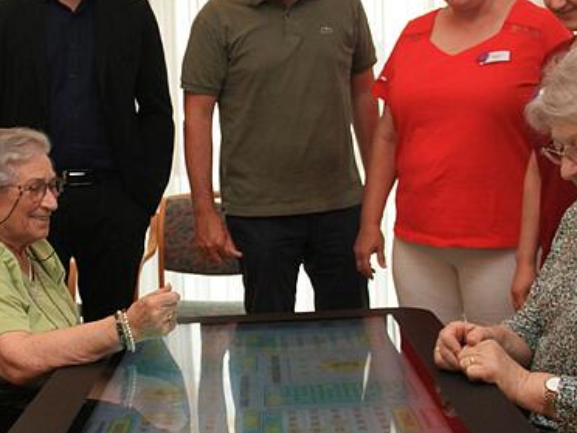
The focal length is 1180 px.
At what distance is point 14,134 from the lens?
248cm

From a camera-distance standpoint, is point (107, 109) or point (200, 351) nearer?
point (200, 351)

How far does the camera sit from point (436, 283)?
292cm

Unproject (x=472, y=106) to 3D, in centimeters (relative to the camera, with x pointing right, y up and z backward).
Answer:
(43, 26, -281)

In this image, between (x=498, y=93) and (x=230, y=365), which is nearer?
(x=230, y=365)

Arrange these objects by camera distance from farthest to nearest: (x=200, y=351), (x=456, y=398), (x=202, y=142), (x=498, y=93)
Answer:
1. (x=202, y=142)
2. (x=498, y=93)
3. (x=200, y=351)
4. (x=456, y=398)

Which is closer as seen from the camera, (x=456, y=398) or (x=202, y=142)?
(x=456, y=398)

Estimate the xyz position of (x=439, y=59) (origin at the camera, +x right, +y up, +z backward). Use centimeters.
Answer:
(36, 38, -287)

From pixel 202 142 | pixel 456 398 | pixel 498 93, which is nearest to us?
pixel 456 398

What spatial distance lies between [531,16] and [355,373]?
126 centimetres

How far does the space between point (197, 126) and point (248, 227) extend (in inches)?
12.7

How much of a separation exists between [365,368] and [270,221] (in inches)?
49.3

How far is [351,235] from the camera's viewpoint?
3.28 metres

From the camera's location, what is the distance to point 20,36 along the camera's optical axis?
3.18m

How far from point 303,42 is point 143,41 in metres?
0.47

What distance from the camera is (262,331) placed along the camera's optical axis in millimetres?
2361

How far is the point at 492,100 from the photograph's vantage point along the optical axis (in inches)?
110

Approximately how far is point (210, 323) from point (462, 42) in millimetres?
955

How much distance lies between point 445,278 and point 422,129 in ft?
1.21

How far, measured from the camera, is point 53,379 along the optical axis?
2020mm

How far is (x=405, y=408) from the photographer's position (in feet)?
5.75

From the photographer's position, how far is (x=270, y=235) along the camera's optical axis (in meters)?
3.23

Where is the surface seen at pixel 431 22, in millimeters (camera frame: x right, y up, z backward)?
(358, 485, -2989)
